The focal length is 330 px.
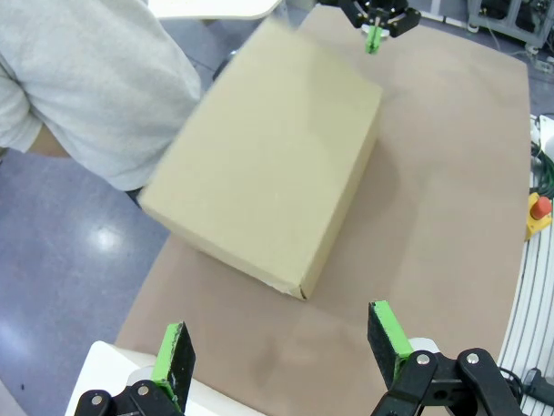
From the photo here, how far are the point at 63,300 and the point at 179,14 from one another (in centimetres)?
169.0

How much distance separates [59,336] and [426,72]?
2.123 meters

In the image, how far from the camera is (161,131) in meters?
0.685

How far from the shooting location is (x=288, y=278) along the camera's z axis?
38.8cm

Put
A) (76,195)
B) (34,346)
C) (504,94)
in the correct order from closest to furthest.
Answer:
(504,94) < (34,346) < (76,195)

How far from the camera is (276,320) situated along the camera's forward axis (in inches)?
19.21

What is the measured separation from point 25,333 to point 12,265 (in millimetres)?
539

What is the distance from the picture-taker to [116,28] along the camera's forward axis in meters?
0.488

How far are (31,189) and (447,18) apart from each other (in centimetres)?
341.2

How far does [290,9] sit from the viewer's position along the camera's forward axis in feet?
6.950

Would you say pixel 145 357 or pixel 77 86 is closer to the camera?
pixel 145 357

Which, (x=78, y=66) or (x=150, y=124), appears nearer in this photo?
(x=78, y=66)

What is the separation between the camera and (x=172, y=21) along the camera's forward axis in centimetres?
242.3

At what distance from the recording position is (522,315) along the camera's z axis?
0.514m

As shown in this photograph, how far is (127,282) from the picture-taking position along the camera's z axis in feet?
5.297

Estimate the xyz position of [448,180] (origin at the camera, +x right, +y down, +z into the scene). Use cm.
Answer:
(30.4, -4.9, 53.3)

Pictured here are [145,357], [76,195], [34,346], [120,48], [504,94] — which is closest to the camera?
[145,357]

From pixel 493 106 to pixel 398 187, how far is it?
0.315 m

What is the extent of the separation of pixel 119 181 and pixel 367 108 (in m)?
0.596

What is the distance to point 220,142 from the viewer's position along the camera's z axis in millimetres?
433

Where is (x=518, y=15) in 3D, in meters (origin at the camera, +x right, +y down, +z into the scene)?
(1.756, -1.398, 1.630)

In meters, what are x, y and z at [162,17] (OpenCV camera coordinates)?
(-0.368, -0.616, 0.902)

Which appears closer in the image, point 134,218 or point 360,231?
point 360,231
